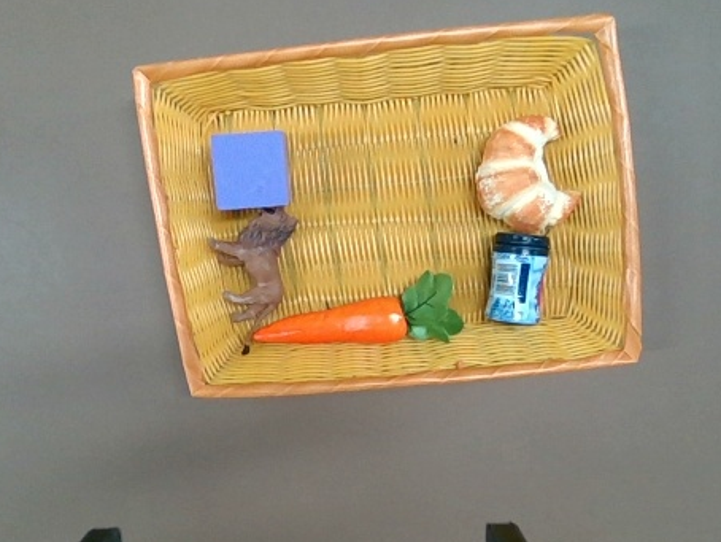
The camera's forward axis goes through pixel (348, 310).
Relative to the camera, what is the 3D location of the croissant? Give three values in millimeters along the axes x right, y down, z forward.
(145, -96, 517)
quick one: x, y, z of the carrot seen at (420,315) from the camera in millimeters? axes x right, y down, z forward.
(64, 4, 549)
